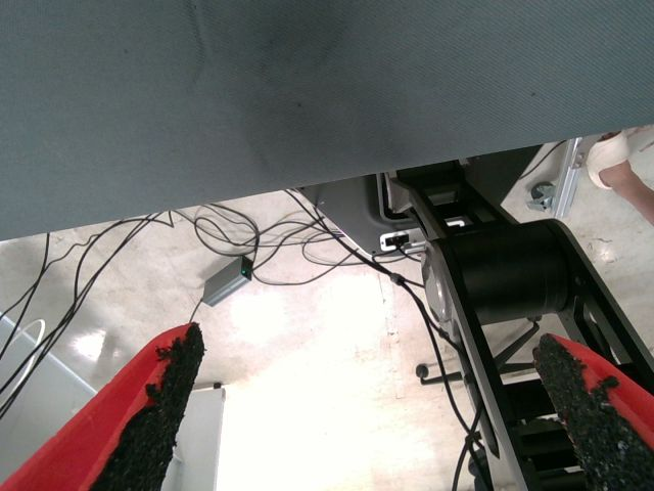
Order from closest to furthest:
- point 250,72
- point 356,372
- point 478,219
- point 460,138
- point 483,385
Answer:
point 250,72 < point 460,138 < point 483,385 < point 478,219 < point 356,372

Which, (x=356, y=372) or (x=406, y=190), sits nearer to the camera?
(x=406, y=190)

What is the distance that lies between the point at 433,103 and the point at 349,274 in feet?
4.293

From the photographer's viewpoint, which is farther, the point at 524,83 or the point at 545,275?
the point at 545,275

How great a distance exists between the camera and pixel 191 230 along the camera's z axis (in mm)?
1277

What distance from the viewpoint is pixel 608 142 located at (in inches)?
43.09

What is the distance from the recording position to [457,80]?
0.563ft

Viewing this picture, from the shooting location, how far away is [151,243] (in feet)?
4.255

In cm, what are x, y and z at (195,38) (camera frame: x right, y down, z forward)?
(-5.3, -8.0, 15.0)

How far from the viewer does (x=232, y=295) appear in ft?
4.887

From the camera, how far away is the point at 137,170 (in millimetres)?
183

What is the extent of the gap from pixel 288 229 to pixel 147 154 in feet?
3.724

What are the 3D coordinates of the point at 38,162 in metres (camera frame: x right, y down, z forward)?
(-0.132, -0.039, 0.176)

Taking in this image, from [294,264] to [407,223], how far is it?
581 millimetres

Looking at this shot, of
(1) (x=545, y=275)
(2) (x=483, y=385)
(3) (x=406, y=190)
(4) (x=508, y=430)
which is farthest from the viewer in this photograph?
(3) (x=406, y=190)

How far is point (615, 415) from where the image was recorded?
0.231 ft

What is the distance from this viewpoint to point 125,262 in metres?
1.338

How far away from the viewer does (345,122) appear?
179 millimetres

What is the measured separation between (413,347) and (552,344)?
6.012ft

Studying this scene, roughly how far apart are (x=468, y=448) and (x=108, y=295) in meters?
1.371

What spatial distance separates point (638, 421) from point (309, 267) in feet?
4.502

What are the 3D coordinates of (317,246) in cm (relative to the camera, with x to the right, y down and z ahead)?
(-5.7, -1.2, 137.0)

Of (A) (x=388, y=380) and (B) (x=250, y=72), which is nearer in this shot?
(B) (x=250, y=72)
